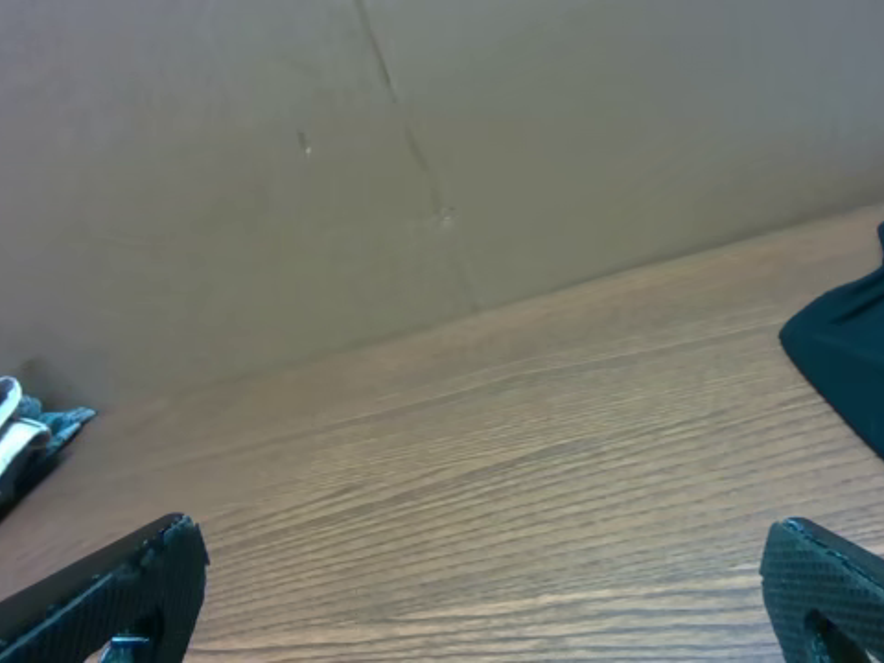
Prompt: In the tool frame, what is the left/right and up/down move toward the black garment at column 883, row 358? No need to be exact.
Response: Shift 239 mm right and 93 mm down.

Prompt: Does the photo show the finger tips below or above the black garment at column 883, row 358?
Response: In the photo, the finger tips are below the black garment at column 883, row 358.

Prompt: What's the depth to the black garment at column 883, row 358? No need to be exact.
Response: Around 356 mm.

